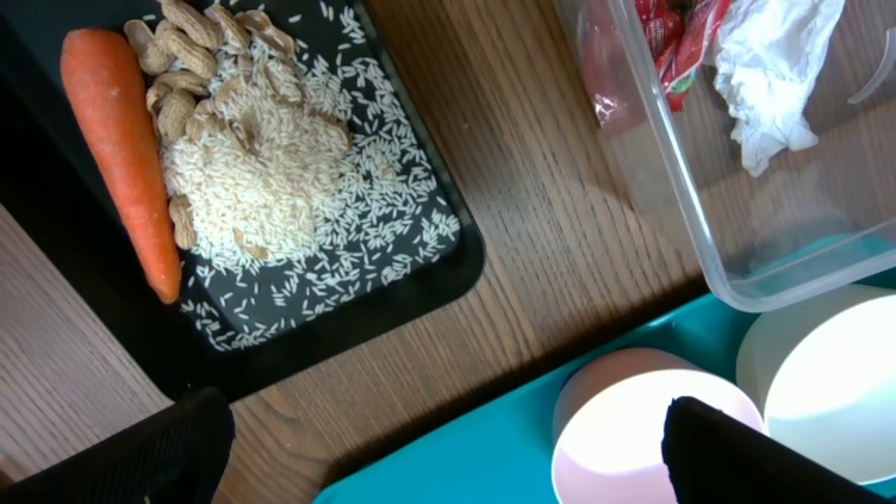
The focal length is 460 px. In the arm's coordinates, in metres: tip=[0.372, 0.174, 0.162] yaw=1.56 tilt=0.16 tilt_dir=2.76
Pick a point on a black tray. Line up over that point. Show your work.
Black tray: at (436, 266)
Spot straight below the gripper: (431, 224)
Error right in the picture ≈ 0.002 m
Error up in the picture ≈ -0.025 m
Picture right, in the arm's axes = (cos(yaw), sin(yaw)) = (cos(1.56), sin(1.56)) = (0.011, 1.000)
Picture up, in the arm's axes = (-sin(yaw), cos(yaw)) = (-1.000, 0.011)
Move = error right * picture right + error up * picture up = 0.002 * (0.011, 1.000) + (-0.025) * (-1.000, 0.011) = (0.025, 0.002) m
New position = tip + move = (0.372, 0.174) + (0.025, 0.002) = (0.397, 0.176) m
Length of the move = sqrt(0.025^2 + 0.002^2) = 0.025 m
Lined up before the move (within 0.02 m)? 0.025 >= 0.02, so no
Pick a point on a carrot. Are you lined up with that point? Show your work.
Carrot: at (125, 154)
Spot straight below the gripper: (431, 224)
Error right in the picture ≈ -0.143 m
Error up in the picture ≈ 0.039 m
Picture right, in the arm's axes = (cos(yaw), sin(yaw)) = (cos(1.56), sin(1.56)) = (0.011, 1.000)
Picture up, in the arm's axes = (-sin(yaw), cos(yaw)) = (-1.000, 0.011)
Move = error right * picture right + error up * picture up = -0.143 * (0.011, 1.000) + 0.039 * (-1.000, 0.011) = (-0.041, -0.143) m
New position = tip + move = (0.372, 0.174) + (-0.041, -0.143) = (0.331, 0.031) m
Length of the move = sqrt((-0.041)^2 + (-0.143)^2) = 0.149 m
Lined up (within 0.02 m)? 0.149 >= 0.02, so no
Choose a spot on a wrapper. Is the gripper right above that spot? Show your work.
Wrapper: at (672, 41)
Spot straight below the gripper: (431, 224)
Error right in the picture ≈ 0.111 m
Error up in the picture ≈ 0.092 m
Picture right, in the arm's axes = (cos(yaw), sin(yaw)) = (cos(1.56), sin(1.56)) = (0.011, 1.000)
Picture up, in the arm's axes = (-sin(yaw), cos(yaw)) = (-1.000, 0.011)
Move = error right * picture right + error up * picture up = 0.111 * (0.011, 1.000) + 0.092 * (-1.000, 0.011) = (-0.091, 0.112) m
New position = tip + move = (0.372, 0.174) + (-0.091, 0.112) = (0.281, 0.286) m
Length of the move = sqrt((-0.091)^2 + 0.112^2) = 0.144 m
Lined up (within 0.02 m)? 0.144 >= 0.02, so no
